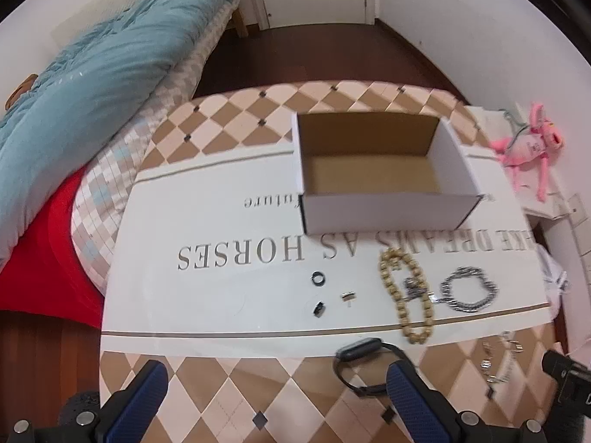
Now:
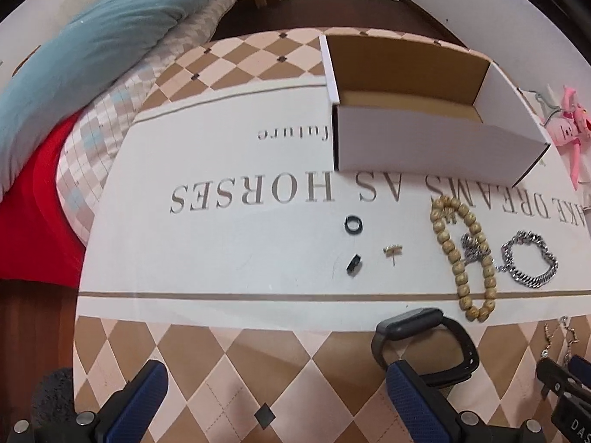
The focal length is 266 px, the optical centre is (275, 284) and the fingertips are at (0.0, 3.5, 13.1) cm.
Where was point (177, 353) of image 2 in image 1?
[191, 378]
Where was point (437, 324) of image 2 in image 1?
[379, 348]
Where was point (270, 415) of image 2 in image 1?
[264, 419]
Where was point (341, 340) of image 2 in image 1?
[311, 363]
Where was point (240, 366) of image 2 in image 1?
[240, 385]
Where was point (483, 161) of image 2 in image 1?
[424, 216]
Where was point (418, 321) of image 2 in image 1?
[363, 348]
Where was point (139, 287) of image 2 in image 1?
[157, 328]
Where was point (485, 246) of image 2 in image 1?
[424, 285]
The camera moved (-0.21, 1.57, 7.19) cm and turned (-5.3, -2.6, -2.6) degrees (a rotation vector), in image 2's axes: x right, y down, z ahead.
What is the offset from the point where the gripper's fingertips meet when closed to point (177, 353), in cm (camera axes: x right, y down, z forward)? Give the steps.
Match in image 1: (191, 378)
Lens distortion: too large to triangulate
Depth by eye ~ 18.9 cm
Right of the camera ~ -7.5 cm
Down from the camera ~ 5.3 cm
From the fingertips = (right, down, depth) - fingertips = (-7.5, 5.3, 18.9) - (0.0, 3.5, 13.1) = (-7.5, 1.8, 5.8) cm
Between the fingers? no
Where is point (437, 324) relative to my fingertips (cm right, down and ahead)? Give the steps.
Match in image 1: (379, 348)
Lens distortion: too large to triangulate
Depth by eye ~ 13.7 cm
Right of the camera ~ 9.7 cm
Down from the camera ~ 2.4 cm
From the fingertips = (right, down, depth) - fingertips = (9.7, 2.4, 13.7) - (0.0, 3.5, 13.1) = (9.7, -1.1, 0.6) cm
Between the fingers? no
